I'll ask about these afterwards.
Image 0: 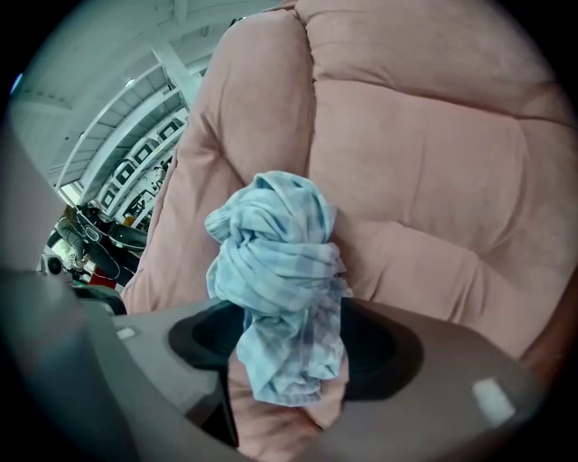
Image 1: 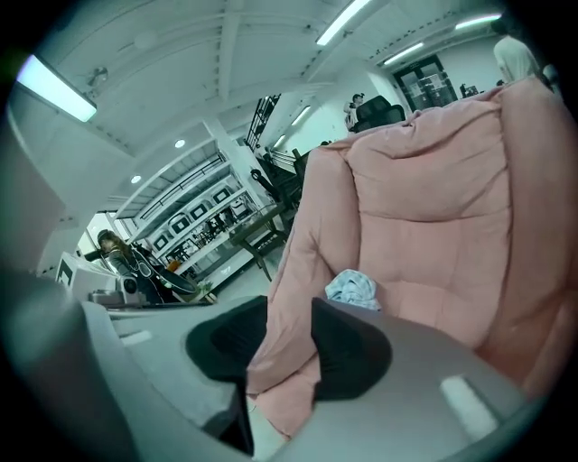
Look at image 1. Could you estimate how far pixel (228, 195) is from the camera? 1.927 m
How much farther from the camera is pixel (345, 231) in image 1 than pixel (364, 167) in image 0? 0.208 m
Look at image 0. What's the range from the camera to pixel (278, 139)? 0.133 m
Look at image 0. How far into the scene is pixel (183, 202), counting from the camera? 0.138 m
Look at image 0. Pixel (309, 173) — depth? 0.161 m
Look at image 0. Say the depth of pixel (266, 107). 0.113 m
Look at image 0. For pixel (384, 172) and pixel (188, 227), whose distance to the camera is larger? pixel (188, 227)
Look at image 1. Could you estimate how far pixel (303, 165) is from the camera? 1.655 m
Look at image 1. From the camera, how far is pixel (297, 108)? 3.860 m
